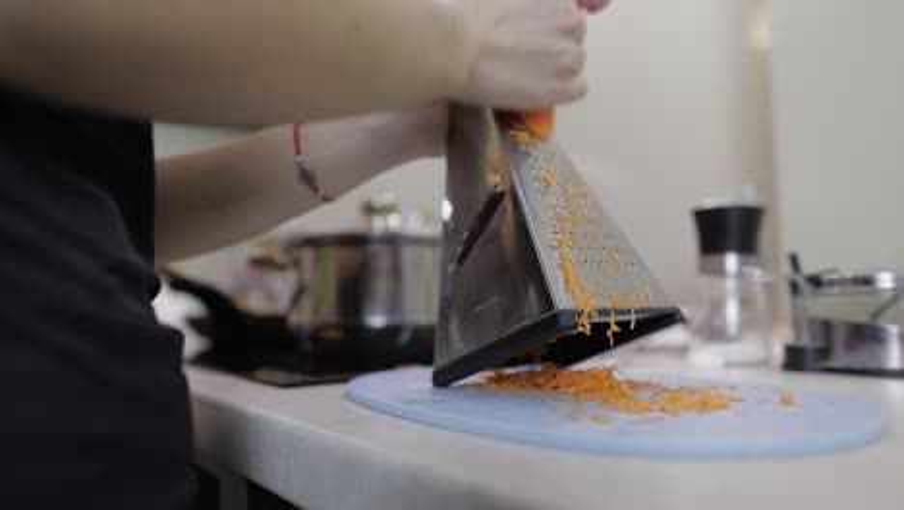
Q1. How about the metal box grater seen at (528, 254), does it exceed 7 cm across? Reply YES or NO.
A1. YES

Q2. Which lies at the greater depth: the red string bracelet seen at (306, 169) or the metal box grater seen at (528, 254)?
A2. the red string bracelet

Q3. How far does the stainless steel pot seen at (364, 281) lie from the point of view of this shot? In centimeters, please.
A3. around 104.1 cm

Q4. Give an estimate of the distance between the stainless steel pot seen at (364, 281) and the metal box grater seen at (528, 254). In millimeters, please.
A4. around 473 mm

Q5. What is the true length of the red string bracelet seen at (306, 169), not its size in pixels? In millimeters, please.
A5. around 61 mm

